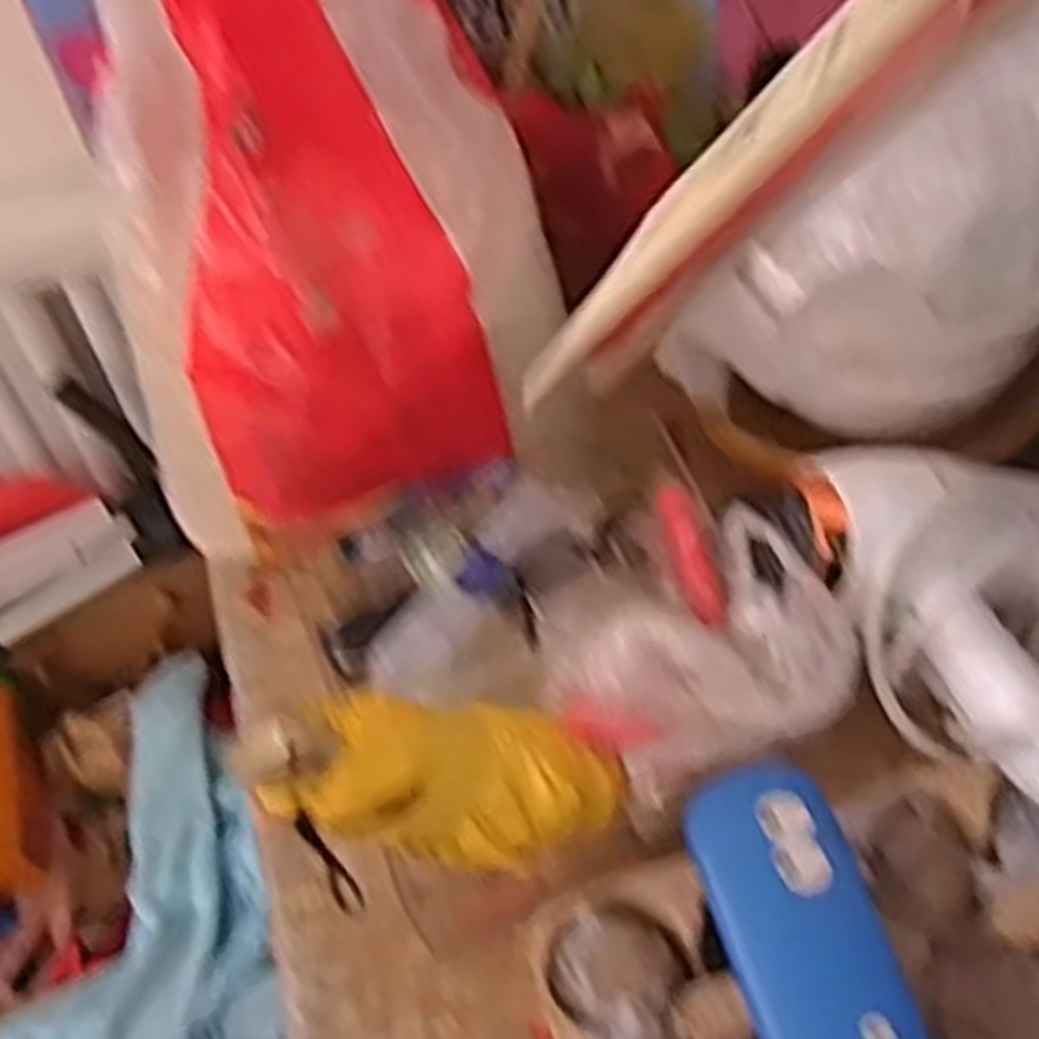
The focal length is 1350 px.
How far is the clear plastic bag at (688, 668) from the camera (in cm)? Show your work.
Edge pixels: (541, 696), (821, 527)
Real span ≈ 14.7 cm
Span in the image = √((821 − 541)² + (696 − 527)²) = 327 px
Depth = focal length × real span ÷ span in the image = 1350 × 14.7 ÷ 327 = 60.7 cm
